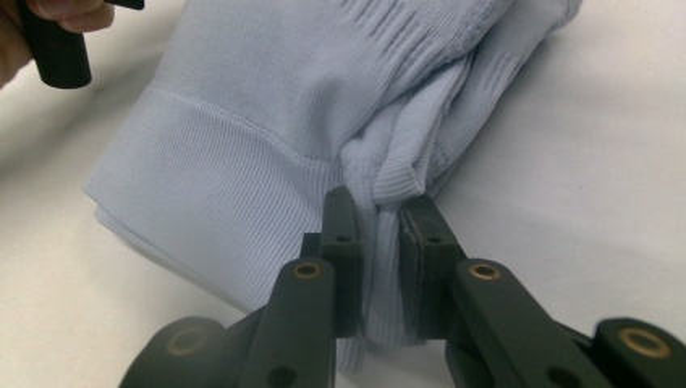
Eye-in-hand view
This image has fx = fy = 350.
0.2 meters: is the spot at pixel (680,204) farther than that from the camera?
No.

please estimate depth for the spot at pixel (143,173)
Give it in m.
Approx. 0.114 meters.

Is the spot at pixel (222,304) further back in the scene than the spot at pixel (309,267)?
Yes.

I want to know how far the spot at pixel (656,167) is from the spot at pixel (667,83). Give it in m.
Approx. 0.035 meters.

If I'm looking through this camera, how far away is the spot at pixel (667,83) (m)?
Approx. 0.122 meters.

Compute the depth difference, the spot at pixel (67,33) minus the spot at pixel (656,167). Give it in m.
Approx. 0.063 meters.

